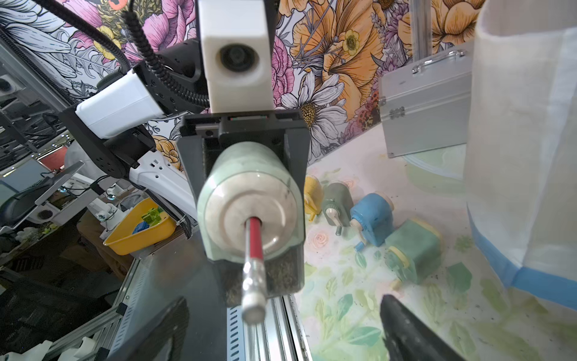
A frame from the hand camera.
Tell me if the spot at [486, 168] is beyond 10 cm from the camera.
Yes
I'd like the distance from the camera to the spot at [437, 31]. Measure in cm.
About 62.5 cm.
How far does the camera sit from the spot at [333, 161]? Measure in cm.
67.0 cm, roughly.
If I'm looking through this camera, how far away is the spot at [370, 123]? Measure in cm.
Somewhere near 77.7 cm.
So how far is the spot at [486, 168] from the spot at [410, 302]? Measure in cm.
21.8 cm or so.
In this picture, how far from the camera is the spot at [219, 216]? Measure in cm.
9.6 cm.
